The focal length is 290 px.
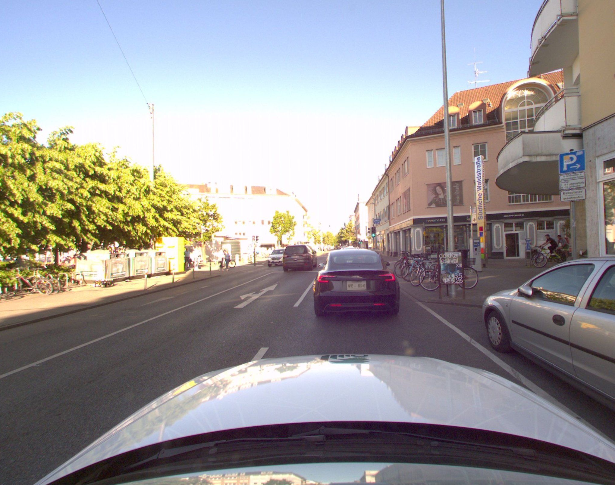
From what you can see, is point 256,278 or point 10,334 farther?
point 256,278

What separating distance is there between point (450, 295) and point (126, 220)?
1705cm

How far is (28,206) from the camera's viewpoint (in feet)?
41.3

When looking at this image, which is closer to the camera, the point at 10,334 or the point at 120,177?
the point at 10,334

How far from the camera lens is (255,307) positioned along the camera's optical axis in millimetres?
7719

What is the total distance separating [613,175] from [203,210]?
1364 inches

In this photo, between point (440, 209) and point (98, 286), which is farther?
point (440, 209)

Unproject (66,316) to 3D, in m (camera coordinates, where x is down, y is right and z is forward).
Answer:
(2.01, -6.51, 8.84)

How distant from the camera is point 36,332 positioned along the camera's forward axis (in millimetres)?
6769

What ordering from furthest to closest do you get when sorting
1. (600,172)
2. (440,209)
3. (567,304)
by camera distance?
(440,209) > (600,172) > (567,304)

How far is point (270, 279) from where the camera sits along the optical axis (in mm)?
14688

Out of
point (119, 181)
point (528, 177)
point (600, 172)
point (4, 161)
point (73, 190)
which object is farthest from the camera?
point (119, 181)

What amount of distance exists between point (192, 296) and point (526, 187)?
13864mm

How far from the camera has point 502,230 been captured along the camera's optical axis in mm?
22386

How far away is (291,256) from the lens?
18.1 meters

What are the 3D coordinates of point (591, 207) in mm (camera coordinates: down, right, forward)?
(-917, 7498, 6880)

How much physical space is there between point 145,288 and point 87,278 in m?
3.71

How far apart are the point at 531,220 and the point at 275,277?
20742 mm

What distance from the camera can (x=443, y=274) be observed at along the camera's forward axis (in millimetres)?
7562

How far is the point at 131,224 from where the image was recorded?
17681 millimetres

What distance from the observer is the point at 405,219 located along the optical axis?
29.0 m

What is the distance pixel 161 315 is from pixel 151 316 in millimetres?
233

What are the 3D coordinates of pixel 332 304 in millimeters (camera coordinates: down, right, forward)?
(1149, 487, 5435)
